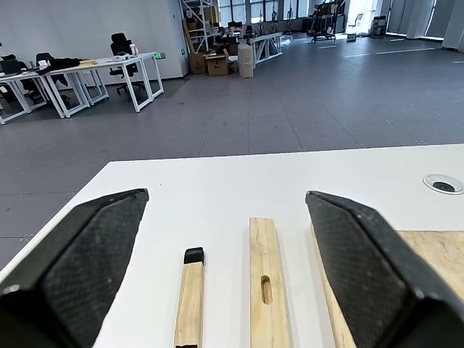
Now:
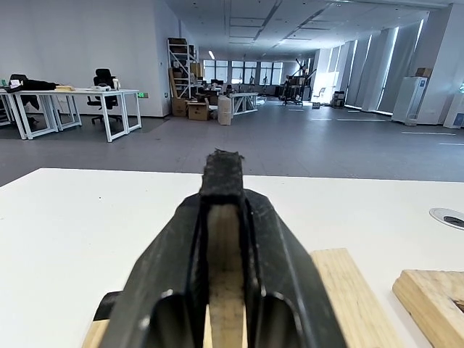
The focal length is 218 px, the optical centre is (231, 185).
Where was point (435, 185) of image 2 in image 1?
[440, 154]
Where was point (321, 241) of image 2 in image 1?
hidden
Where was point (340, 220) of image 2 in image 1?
hidden
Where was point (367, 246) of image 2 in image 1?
hidden
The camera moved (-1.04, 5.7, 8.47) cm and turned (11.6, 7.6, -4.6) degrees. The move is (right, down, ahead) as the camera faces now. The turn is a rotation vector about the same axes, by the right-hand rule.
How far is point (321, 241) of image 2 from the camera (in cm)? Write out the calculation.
In image 1: hidden, so can't triangulate
Depth ≈ 23.1 cm
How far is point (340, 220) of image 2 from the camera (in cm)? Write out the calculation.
In image 1: hidden, so can't triangulate
Depth ≈ 26.8 cm
